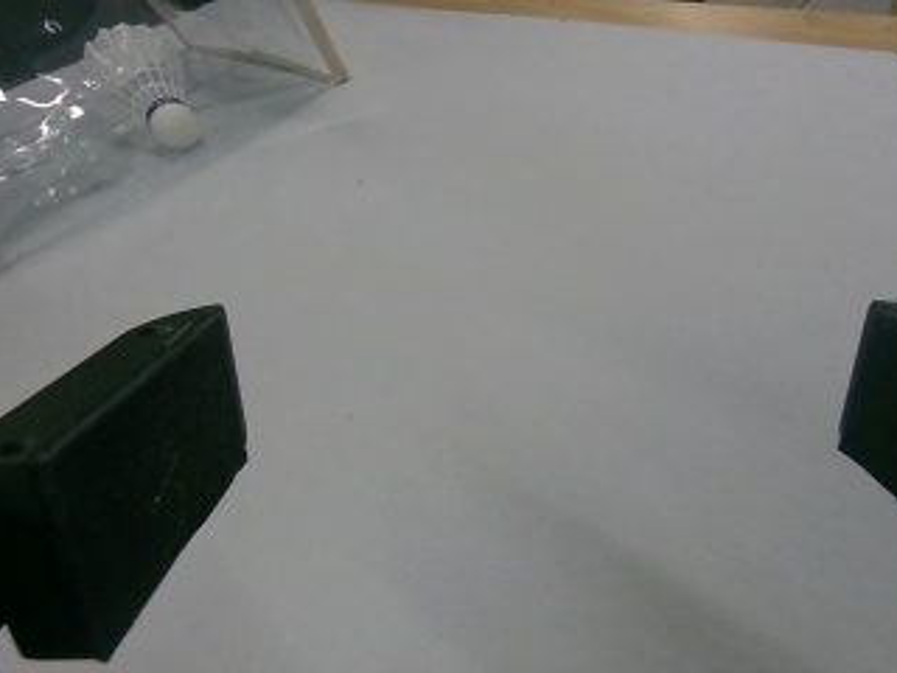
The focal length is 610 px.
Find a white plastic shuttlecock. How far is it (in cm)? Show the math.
Location: (130, 60)
Opposite edges: (126, 107), (178, 55)
Size in the image = sqrt((178 - 126)^2 + (107 - 55)^2) = 74 px
Real size: about 4.8 cm
Distance from the camera = focal length * real size / size in the image = 610 * 4.8 / 74 = 39.6 cm
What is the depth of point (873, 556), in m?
0.139
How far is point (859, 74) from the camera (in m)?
0.291
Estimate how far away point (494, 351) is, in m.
0.207
